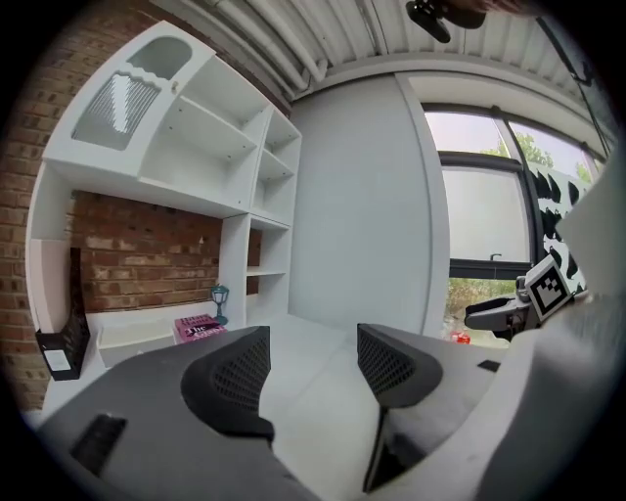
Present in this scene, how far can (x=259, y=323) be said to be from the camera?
2.123ft

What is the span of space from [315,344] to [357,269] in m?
0.456

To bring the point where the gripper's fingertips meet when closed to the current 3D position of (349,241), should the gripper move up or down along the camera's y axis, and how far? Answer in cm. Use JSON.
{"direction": "up", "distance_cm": 10.4}

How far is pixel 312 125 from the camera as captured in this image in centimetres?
106.2

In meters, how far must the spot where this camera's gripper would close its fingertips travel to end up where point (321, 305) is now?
0.833

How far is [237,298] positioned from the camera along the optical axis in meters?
0.585

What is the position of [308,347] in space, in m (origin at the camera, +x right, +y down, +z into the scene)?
(-0.020, 0.372, 0.498)

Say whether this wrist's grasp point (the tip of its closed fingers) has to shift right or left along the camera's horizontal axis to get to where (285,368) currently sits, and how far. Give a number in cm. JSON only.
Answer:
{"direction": "left", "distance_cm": 9.6}

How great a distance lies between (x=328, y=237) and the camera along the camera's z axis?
0.908 metres

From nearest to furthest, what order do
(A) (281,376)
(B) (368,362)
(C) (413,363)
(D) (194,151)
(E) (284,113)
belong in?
(C) (413,363) → (B) (368,362) → (A) (281,376) → (D) (194,151) → (E) (284,113)

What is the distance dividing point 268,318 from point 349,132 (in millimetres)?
1337

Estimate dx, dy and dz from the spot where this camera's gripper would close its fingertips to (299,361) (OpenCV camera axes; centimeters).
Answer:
(-5.4, 31.3, 30.5)

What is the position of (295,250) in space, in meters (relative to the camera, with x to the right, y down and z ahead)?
(-0.125, 0.008, 1.009)

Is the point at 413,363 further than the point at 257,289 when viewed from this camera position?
No

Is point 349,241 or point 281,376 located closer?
point 281,376

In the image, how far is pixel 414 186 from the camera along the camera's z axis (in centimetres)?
69.4

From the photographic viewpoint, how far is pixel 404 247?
2.305 feet

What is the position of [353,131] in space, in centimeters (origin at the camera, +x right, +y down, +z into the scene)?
(28.8, -86.2, 88.5)

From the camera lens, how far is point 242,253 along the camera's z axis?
58.3cm

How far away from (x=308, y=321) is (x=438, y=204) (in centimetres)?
93.2

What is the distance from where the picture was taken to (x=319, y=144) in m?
1.008

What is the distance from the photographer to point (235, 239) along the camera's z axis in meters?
0.616

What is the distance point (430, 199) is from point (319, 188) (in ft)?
2.254

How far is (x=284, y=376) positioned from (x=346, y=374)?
0.241 metres

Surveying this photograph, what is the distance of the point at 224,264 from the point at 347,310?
709mm

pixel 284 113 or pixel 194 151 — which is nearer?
pixel 194 151

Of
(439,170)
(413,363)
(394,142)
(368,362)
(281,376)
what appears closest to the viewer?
(413,363)
